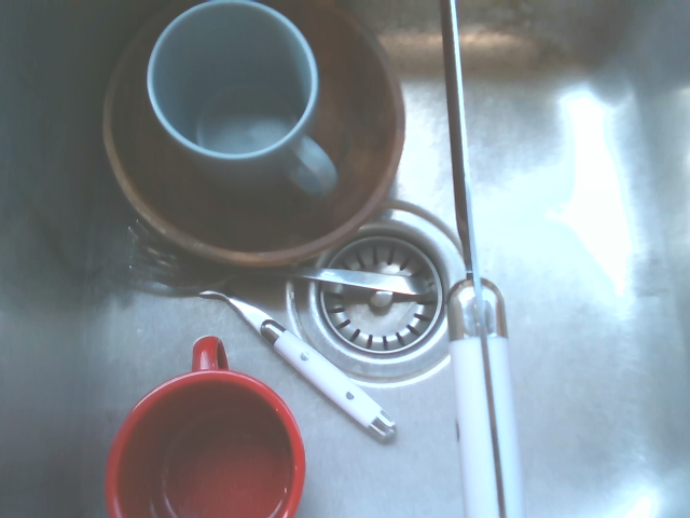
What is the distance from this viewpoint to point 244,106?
362 mm

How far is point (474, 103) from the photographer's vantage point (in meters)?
0.407

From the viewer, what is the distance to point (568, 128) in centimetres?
40.4

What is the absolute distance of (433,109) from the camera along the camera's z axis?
0.404m

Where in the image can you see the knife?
(481,409)

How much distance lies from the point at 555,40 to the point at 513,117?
55 millimetres

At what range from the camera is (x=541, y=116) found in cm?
40.5

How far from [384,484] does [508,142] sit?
213 mm

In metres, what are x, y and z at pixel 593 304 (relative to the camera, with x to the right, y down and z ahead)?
(0.143, 0.030, 0.380)

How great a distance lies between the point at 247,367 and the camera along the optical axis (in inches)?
14.35

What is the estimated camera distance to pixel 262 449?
343mm

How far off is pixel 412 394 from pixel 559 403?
0.082 meters

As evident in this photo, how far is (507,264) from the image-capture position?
386mm

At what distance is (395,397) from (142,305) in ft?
0.494

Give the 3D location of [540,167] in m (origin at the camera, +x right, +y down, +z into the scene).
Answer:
(0.118, -0.052, 0.399)
